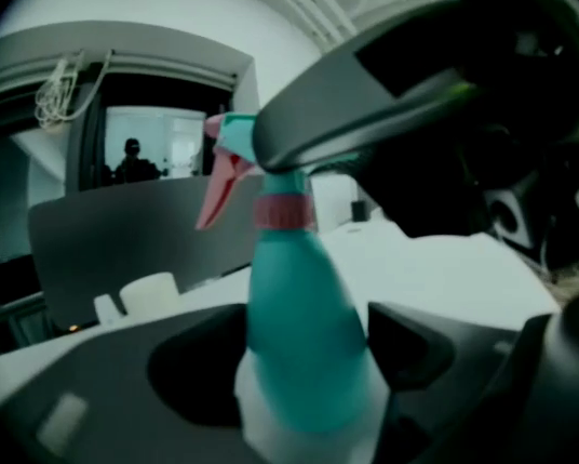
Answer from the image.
What distance separates the spot at pixel (243, 101) from the camera? Roughly is fine.
738 mm
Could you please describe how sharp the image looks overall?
Somewhat blurry
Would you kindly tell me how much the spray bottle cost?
I'm sorry, but I can't tell the price of the spray bottle from this photo.
I'm wondering how far the spot at pixel (447, 301) is from the bottle @ (307, 326). Roughly is fine.
199 mm
the bottle @ (307, 326) further than 50 mm from cam
yes
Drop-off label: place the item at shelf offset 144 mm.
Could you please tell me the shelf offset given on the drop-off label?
The shelf offset given is 144 mm.
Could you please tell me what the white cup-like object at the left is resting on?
The white tabletop
